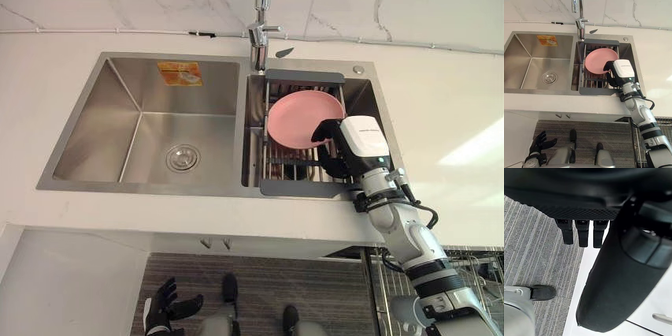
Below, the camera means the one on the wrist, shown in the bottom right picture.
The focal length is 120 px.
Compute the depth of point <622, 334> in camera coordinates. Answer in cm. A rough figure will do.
Approximately 28 cm.
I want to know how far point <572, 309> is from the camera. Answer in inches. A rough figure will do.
It's roughly 24 in from the lens.
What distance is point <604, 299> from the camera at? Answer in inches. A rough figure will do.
Maybe 3 in.
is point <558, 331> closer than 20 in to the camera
no
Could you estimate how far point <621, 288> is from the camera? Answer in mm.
That's 61 mm.
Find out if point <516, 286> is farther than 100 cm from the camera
no
